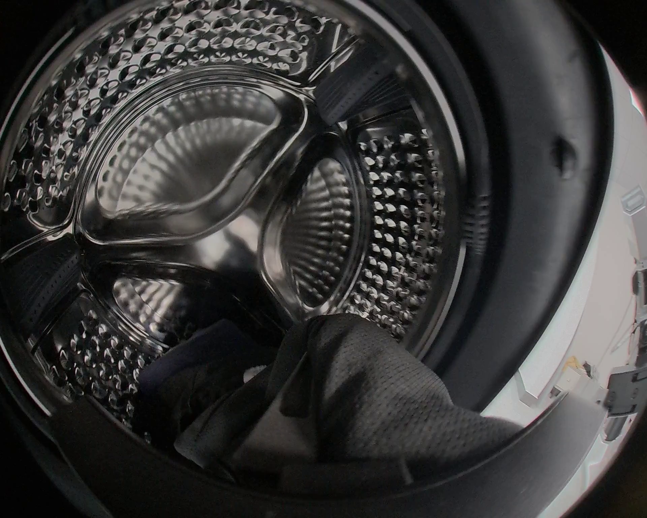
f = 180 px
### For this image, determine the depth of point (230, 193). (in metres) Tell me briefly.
Measured from the camera, point (230, 193) is 0.195 metres away.

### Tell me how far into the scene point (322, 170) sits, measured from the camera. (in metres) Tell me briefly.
From where the picture was taken, point (322, 170) is about 0.277 metres away.

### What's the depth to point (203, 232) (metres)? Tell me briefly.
The distance from the camera to point (203, 232) is 0.194 metres.

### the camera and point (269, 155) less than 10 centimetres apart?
no

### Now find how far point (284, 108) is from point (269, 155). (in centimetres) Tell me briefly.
Point (269, 155) and point (284, 108) are 8.8 centimetres apart.

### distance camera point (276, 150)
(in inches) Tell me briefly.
Measured from the camera, point (276, 150) is 8.4 inches away.

